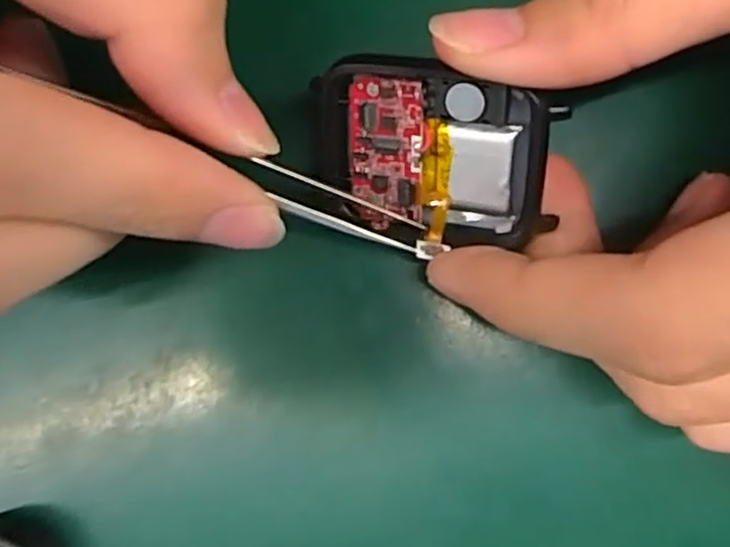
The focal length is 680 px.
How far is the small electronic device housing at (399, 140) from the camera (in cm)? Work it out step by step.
Edges: (312, 114), (568, 114)
True span ≈ 4.9 cm
Span in the image = 568 - 312 = 256 px
Distance from the camera = focal length · true span / span in the image = 680 · 4.9 / 256 = 13.0 cm
